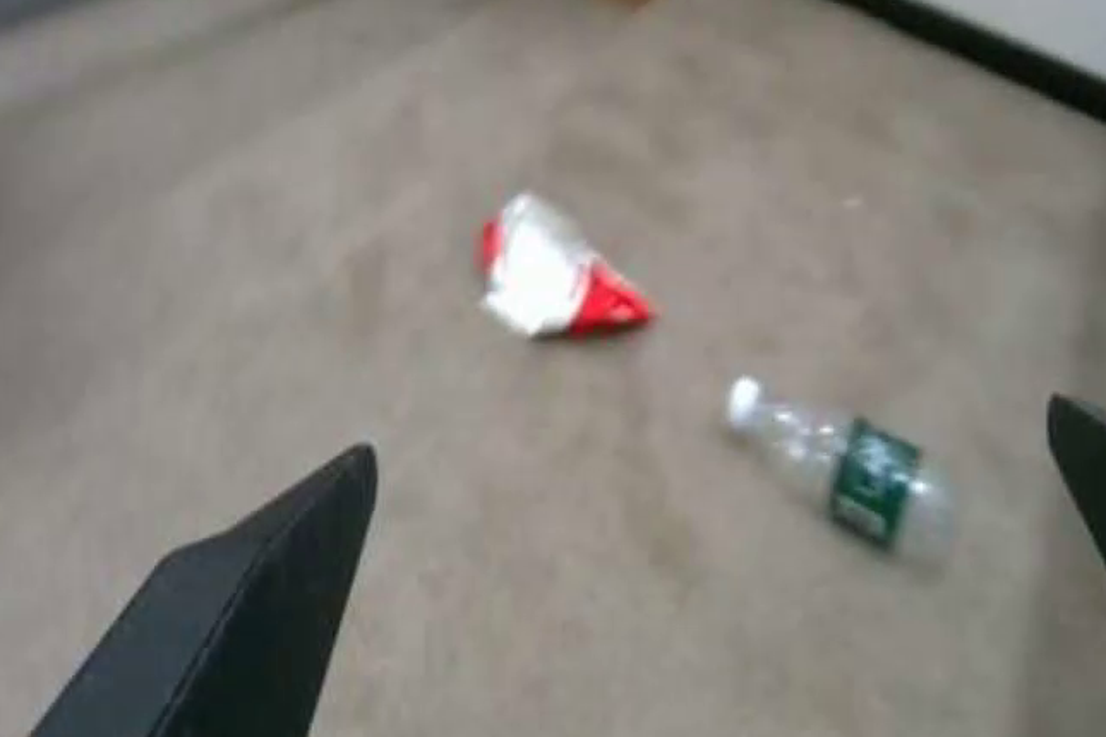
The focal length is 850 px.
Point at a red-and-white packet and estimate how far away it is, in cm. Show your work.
Location: (547, 276)
Opposite edges: (488, 223), (594, 331)
Size in pixels = √((594 − 488)² + (331 − 223)²) = 151 px
Actual size ≈ 12.7 cm
Depth = focal length × actual size ÷ size in pixels = 850 × 12.7 ÷ 151 = 71.5 cm
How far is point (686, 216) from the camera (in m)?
0.898
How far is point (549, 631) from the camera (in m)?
0.540
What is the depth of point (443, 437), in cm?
63.1
